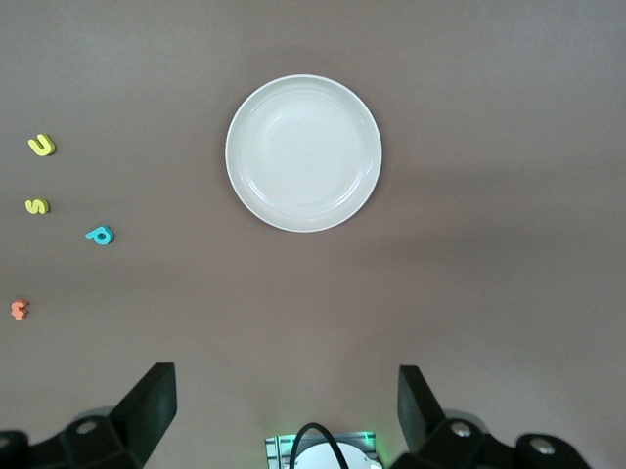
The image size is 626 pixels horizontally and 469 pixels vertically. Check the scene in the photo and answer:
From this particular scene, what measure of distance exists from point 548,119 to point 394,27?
239 millimetres

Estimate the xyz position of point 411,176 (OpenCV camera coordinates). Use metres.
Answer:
(0.131, -0.082, 0.519)

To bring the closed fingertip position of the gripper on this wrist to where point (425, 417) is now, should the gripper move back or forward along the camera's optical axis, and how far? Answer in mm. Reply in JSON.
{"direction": "back", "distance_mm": 50}

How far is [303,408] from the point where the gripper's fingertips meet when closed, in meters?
0.542

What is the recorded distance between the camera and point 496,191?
1.738 ft

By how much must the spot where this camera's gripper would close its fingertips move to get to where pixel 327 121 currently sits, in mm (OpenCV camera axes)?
(26, -207, 322)

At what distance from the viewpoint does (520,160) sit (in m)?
0.516

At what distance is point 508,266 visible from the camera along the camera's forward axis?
570 mm

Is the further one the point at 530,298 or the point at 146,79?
the point at 530,298

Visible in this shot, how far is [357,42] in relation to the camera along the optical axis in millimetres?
460

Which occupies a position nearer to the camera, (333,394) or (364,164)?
(364,164)

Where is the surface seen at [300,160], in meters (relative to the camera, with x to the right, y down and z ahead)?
(-0.019, -0.100, 0.502)

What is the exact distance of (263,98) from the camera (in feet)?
1.525

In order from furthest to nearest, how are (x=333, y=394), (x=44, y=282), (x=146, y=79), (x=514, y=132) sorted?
(x=333, y=394) → (x=44, y=282) → (x=514, y=132) → (x=146, y=79)

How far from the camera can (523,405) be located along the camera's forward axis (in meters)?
0.663

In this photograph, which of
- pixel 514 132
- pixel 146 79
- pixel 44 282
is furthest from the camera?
pixel 44 282

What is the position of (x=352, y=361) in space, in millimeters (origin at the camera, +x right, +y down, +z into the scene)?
(61, 205, 619)

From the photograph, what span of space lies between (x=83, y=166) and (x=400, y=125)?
0.423 meters

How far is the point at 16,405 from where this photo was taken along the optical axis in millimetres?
628

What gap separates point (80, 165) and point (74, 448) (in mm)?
496

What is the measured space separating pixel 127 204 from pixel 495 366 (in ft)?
2.070

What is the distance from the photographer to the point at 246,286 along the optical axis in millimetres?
567

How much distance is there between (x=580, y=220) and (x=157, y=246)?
61.5 centimetres

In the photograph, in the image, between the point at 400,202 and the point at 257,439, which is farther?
the point at 257,439

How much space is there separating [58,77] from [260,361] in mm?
484

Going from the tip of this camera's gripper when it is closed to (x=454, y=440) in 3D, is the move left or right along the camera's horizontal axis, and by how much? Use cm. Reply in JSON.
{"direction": "right", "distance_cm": 4.8}

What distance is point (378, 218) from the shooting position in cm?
53.8
